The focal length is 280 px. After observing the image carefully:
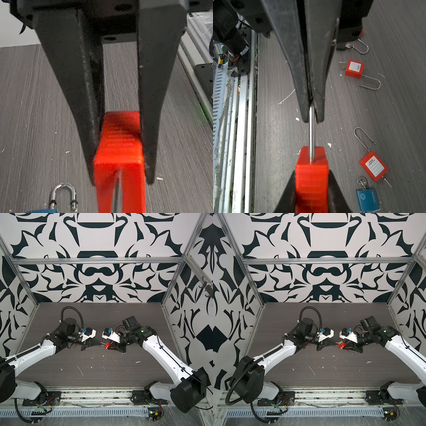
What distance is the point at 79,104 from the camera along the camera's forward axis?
12.1 cm

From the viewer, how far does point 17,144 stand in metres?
0.430

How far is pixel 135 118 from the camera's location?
0.461ft

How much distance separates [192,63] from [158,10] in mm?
469

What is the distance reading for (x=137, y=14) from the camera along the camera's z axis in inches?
4.39

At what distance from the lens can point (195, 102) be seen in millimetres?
473

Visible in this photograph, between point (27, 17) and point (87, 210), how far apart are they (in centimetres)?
27.9

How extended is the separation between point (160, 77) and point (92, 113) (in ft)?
0.108

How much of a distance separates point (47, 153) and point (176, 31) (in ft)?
1.118

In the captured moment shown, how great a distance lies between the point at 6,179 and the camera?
0.389 metres

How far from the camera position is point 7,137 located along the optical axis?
44.0 cm

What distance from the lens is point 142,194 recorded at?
11.6 centimetres

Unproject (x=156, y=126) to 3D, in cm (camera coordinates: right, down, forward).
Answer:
(2.2, 0.8, 12.1)

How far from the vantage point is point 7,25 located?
668mm

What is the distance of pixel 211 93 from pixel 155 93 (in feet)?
1.291

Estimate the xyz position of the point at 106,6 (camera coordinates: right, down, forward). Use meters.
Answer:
(0.000, -0.040, 0.116)

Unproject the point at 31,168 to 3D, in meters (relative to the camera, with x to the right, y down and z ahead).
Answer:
(-0.106, 0.081, 0.399)

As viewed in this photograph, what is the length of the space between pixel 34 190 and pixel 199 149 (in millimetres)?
238
